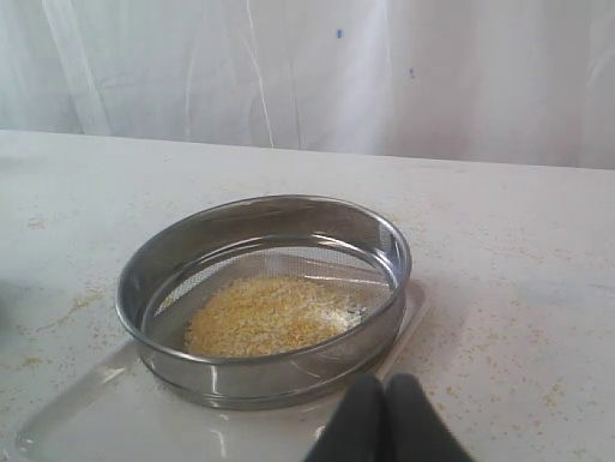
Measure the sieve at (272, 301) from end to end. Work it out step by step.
Actual span ≈ 18.6 cm
Opposite edges: (121, 320), (406, 285)
Apparent span = √((406 - 121)² + (320 - 285)²) = 287 px
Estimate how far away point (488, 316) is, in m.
0.447
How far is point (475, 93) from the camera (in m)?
0.720
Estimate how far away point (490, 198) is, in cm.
63.4
